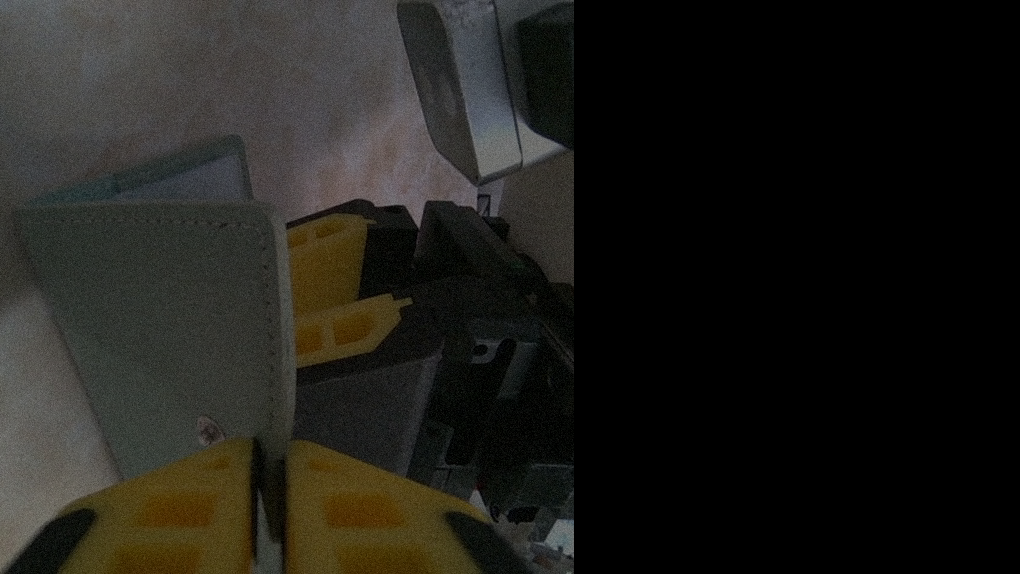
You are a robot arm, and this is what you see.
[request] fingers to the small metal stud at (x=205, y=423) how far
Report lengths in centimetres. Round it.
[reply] Roughly 2 centimetres
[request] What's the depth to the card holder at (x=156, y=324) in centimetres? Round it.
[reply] Roughly 10 centimetres
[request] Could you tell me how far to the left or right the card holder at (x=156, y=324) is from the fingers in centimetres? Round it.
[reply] Left: 2 centimetres
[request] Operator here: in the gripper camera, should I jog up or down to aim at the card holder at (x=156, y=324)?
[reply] Up
